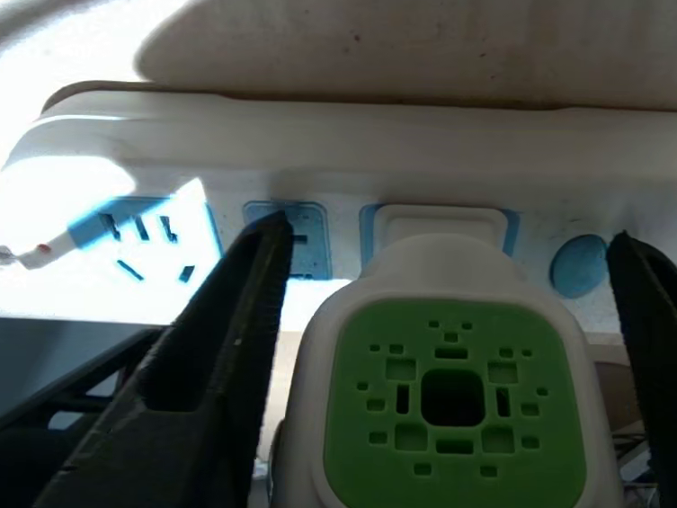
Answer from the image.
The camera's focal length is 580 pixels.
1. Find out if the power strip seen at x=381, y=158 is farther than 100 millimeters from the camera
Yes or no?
Yes
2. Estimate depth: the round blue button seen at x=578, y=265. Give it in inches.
About 5.1 inches
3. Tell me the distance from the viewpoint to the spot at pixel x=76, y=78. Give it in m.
About 0.143 meters
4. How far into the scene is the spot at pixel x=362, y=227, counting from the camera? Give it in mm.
About 132 millimeters
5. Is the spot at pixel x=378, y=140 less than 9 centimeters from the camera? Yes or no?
No
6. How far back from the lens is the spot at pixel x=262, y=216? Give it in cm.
About 13.4 centimeters
